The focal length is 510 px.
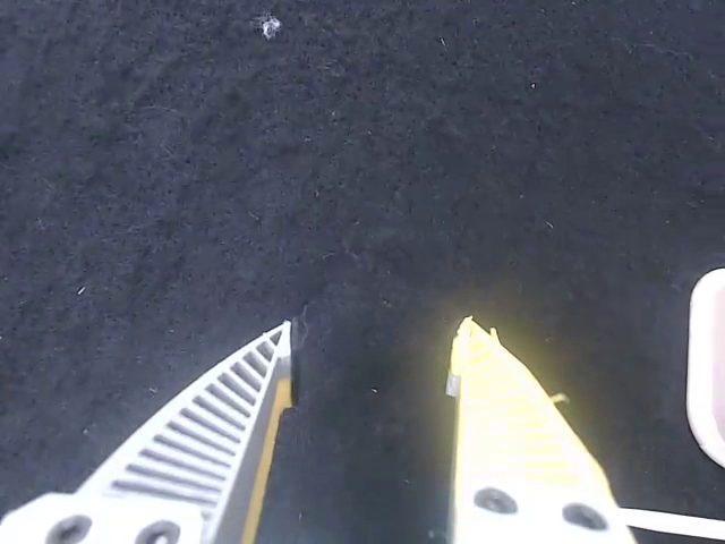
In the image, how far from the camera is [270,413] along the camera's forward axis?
4.28 inches

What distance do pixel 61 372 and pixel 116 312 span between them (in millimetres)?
24

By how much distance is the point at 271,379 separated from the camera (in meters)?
0.112

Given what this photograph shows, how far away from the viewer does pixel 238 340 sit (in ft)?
0.555

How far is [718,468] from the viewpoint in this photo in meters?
0.173

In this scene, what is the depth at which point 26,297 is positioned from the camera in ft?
0.540

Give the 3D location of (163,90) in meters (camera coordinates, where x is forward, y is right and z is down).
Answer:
(0.195, -0.070, -0.066)

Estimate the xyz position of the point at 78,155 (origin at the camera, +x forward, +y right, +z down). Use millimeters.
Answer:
(182, -95, -38)

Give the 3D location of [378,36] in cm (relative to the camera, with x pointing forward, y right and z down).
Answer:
(21.6, 1.2, -9.5)

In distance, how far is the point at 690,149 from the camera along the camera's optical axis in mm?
215

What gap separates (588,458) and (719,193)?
0.173m

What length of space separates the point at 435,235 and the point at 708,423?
0.112 metres

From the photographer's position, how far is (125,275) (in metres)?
0.171

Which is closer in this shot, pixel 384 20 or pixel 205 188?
pixel 205 188

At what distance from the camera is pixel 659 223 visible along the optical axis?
0.202 m

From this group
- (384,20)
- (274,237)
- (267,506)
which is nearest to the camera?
(267,506)

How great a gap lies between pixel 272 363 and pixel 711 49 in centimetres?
25.1

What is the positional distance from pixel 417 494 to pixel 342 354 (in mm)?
49

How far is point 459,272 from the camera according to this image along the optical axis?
0.610 feet

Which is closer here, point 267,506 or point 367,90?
point 267,506

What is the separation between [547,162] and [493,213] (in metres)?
0.034

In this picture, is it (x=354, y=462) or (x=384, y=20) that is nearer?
(x=354, y=462)

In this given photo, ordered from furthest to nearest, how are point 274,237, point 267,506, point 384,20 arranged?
point 384,20 > point 274,237 > point 267,506
